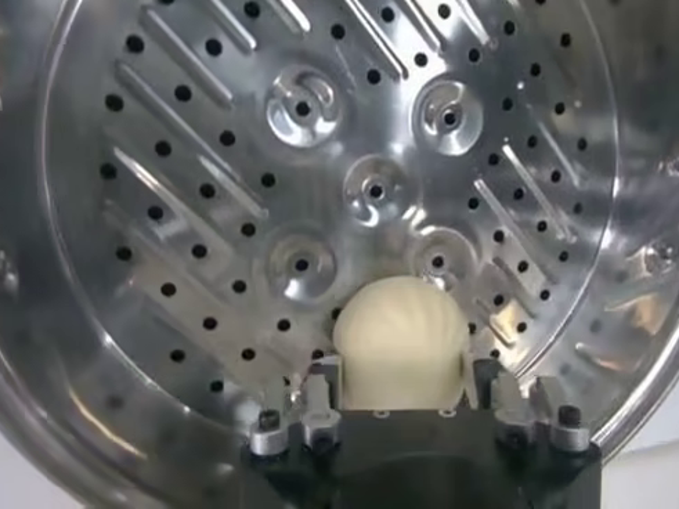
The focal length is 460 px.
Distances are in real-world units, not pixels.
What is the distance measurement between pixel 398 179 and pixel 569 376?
13.7 cm

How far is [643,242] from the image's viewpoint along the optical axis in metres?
0.23

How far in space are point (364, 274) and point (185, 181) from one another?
0.09 meters

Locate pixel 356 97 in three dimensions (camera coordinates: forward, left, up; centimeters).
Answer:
(21.0, -0.8, 7.1)

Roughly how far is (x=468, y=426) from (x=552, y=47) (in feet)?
0.62

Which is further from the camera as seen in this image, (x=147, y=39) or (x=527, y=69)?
(x=527, y=69)

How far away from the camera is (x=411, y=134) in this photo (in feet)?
0.72

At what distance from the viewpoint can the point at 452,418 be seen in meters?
0.15

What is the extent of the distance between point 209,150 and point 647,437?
1.796 ft

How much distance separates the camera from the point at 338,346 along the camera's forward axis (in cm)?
24.0

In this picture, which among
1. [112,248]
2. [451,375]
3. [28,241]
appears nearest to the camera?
[28,241]

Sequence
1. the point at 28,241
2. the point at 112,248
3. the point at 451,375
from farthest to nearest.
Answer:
the point at 451,375 → the point at 112,248 → the point at 28,241

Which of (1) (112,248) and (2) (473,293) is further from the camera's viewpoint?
(2) (473,293)

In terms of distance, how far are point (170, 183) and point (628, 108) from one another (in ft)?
0.76

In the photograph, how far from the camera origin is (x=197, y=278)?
218mm

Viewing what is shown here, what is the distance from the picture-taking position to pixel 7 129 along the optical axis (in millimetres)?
172

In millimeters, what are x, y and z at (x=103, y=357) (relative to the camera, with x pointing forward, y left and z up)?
(203, 100, -44)

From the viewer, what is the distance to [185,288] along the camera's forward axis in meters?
0.22

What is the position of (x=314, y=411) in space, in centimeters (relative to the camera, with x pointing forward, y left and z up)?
(15.7, 0.8, -5.3)

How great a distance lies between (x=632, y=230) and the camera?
0.774ft

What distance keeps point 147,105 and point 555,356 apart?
0.24 meters

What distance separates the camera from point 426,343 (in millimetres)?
229

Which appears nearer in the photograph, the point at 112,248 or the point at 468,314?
the point at 112,248
